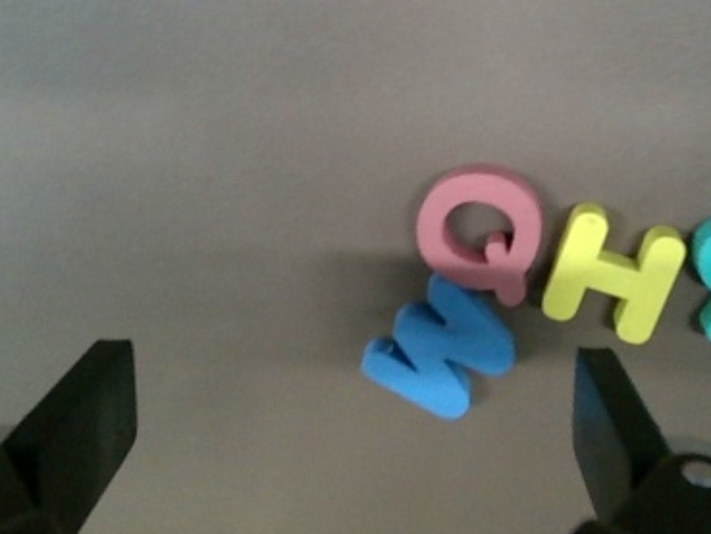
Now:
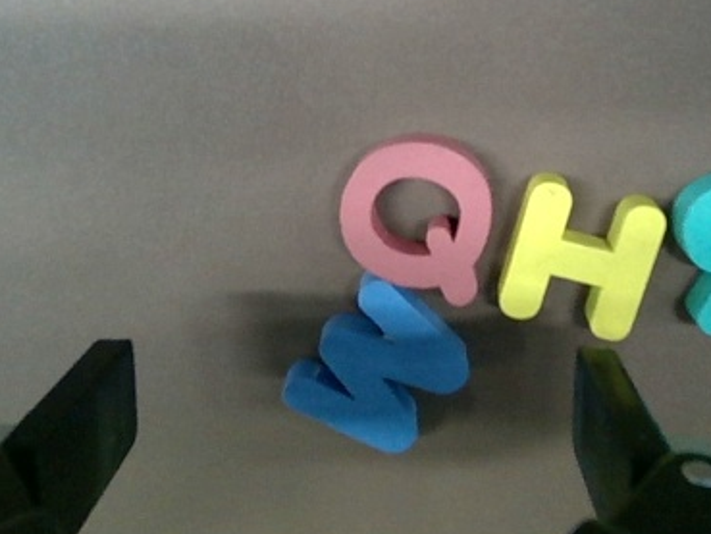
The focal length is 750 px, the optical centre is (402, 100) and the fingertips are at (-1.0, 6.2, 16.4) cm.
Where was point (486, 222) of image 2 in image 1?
[536, 239]
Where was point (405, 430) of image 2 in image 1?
[460, 402]
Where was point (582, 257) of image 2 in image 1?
[613, 274]
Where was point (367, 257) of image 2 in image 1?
[436, 262]
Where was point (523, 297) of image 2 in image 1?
[562, 303]
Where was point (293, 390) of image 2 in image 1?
[370, 362]
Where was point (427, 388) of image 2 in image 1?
[480, 370]
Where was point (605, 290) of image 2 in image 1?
[631, 302]
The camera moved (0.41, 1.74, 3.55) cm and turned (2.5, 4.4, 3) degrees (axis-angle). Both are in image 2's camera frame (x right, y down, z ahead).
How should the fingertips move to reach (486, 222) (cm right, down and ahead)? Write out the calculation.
Match in image 1: (536, 239)
Lens distortion: small
With the camera's turn undone = (536, 239) rotated by (-2.5, -4.4, -3) degrees = (486, 266)
Parallax in y = 266 - 222 = 44 px
Pixels from centre = 266 - 100 = 166 px
Depth = (focal length · move down - pixels from centre · move ahead) / parallax = (750 · 1.74 - 166 · 3.55) / 44 = (1305 - 589.3) / 44 = 715.7 / 44 = 16.3 cm
Right of the camera = (x - centre x) · depth / focal length = (486 - 402) · 16.3 / 750 = 1.8 cm
Down from the camera = (y - centre y) · depth / focal length = (222 - 100) · 16.3 / 750 = 2.7 cm
Offset = (right, down, depth) - fingertips = (1.8, 2.7, 16.3) - (-1.0, 6.2, 16.4) = (2.8, -3.5, -0.1) cm
Would closing now pinch that exact spot? no
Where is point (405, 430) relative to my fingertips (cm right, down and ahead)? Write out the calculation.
Match in image 1: (460, 402)
Lens distortion: small
With the camera's turn undone = (460, 402) rotated by (-2.5, -4.4, -3) degrees = (420, 437)
Parallax in x = 420 - 405 = 15 px
Pixels from centre = 420 - 402 = 18 px
Depth = (focal length · move right - pixels from centre · move ahead) / parallax = (750 · 0.41 - 18 · 3.55) / 15 = (307.5 - 63.9) / 15 = 243.6 / 15 = 16.2 cm
Right of the camera = (x - centre x) · depth / focal length = (405 - 402) · 16.2 / 750 = 0.1 cm
Down from the camera = (y - centre y) · depth / focal length = (430 - 100) · 16.2 / 750 = 7.1 cm
Offset = (right, down, depth) - fingertips = (0.1, 7.1, 16.2) - (-1.0, 6.2, 16.4) = (1.1, 0.9, -0.2) cm
Would closing now pinch that exact spot? maybe
